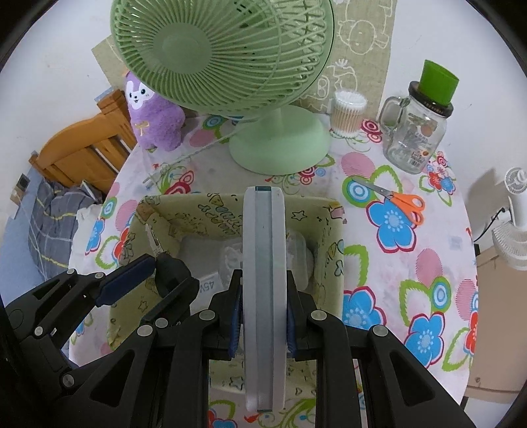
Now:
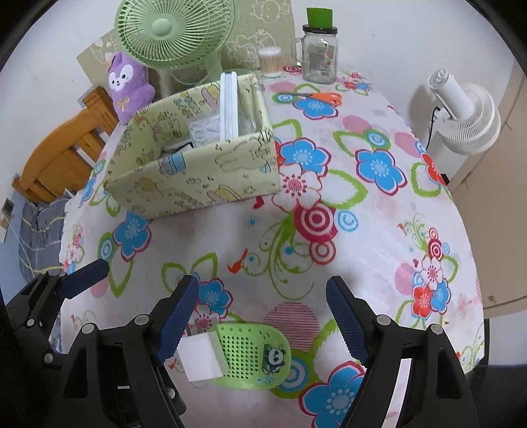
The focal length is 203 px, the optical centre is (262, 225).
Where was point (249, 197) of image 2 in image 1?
hidden
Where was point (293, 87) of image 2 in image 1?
[371, 170]
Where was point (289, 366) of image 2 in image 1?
out of view
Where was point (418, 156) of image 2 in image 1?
[467, 318]
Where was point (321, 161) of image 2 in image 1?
hidden
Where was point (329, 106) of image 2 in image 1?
[409, 224]
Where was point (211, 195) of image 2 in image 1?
hidden
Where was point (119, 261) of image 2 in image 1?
hidden
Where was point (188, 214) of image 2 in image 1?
hidden
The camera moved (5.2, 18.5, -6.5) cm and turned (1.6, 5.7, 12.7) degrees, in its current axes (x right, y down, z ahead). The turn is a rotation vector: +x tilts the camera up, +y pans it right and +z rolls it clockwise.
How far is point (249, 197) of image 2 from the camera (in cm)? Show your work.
Same point in image 1: hidden, so can't triangulate
Depth by eye: about 24.3 cm
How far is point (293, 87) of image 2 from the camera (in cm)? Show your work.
Same point in image 1: (371, 170)
Lens distortion: too large to triangulate
Depth by eye: about 36.1 cm
